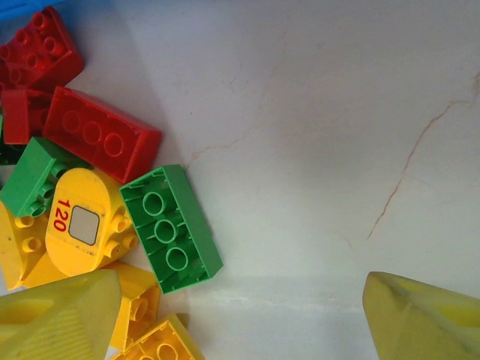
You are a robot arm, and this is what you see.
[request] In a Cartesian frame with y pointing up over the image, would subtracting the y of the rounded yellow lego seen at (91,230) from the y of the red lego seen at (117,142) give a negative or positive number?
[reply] positive
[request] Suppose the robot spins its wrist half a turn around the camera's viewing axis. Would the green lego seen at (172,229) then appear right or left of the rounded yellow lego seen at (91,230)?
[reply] left
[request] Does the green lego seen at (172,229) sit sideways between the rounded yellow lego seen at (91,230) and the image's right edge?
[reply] yes
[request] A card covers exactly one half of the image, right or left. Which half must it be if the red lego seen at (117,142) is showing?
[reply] right
